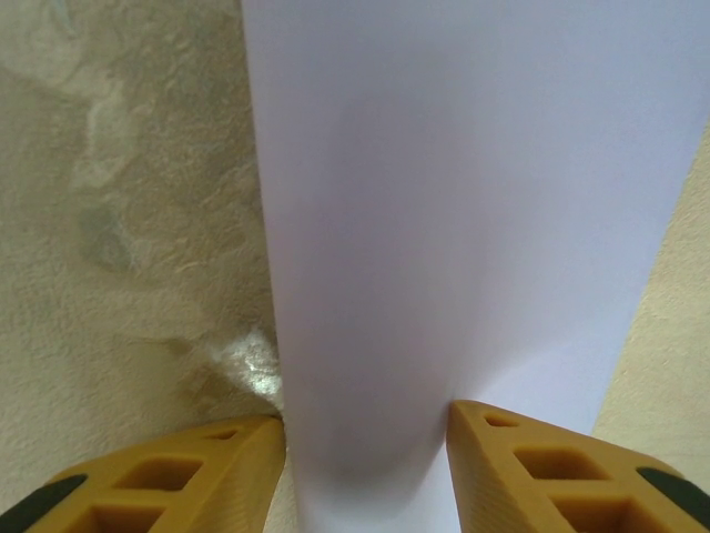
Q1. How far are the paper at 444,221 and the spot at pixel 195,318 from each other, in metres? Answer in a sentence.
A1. The direct distance between the paper at 444,221 and the spot at pixel 195,318 works out to 0.046 m.

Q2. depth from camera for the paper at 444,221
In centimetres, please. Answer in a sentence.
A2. The paper at 444,221 appears at a camera distance of 7.8 cm.

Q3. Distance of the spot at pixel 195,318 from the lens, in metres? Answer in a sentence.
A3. The spot at pixel 195,318 is at a depth of 0.073 m.

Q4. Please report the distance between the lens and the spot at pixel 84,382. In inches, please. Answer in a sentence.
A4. Seen from the camera, the spot at pixel 84,382 lies at a depth of 2.9 in.

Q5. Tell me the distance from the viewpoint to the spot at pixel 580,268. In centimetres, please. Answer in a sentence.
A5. The estimated depth of the spot at pixel 580,268 from the camera is 9.3 cm.

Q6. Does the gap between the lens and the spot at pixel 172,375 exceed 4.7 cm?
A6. Yes.

